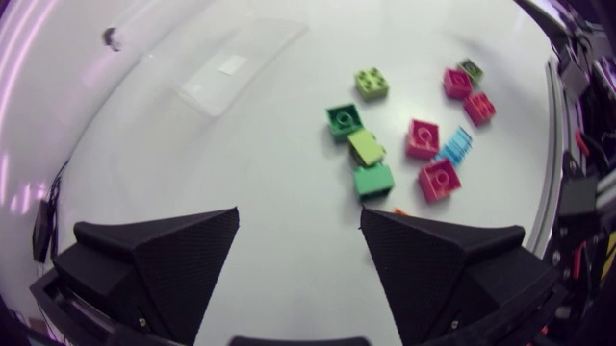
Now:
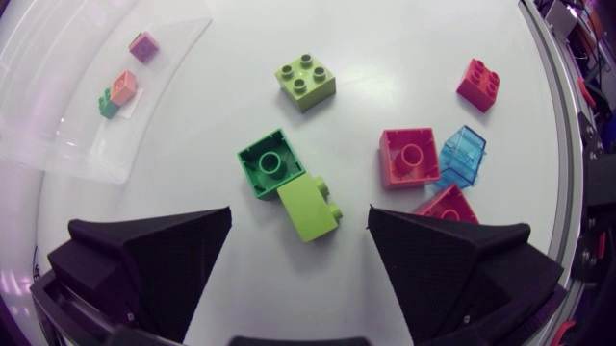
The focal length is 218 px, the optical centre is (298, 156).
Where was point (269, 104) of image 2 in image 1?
[345, 91]
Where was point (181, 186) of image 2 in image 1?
[272, 125]
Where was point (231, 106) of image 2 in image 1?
[320, 86]
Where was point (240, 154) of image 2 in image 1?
[326, 109]
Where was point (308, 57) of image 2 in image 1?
[376, 70]
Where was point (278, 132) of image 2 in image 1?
[352, 105]
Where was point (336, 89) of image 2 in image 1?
[388, 93]
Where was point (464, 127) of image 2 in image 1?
[459, 127]
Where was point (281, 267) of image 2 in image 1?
[332, 185]
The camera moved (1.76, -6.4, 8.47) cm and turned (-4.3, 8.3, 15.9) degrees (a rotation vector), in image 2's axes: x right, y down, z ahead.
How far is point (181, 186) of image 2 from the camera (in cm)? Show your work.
Same point in image 1: (272, 125)
Lens distortion: too large to triangulate
Depth by eye ≈ 15.7 cm
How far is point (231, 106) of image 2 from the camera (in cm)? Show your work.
Same point in image 1: (320, 86)
Lens distortion: small
Corrected for the turn = (320, 86) rotated by (4.3, -8.3, -15.9) degrees = (266, 68)
Disparity in y = 68 - 106 = -38 px
Pixels from centre = 68 - 156 = -88 px
Depth = (focal length * move down - pixels from centre * move ahead) / disparity = (218 * (-6.4) - (-88) * 8.47) / (-38) = (-1395.2 - (-745.36)) / (-38) = -649.84 / (-38) = 17.1 cm
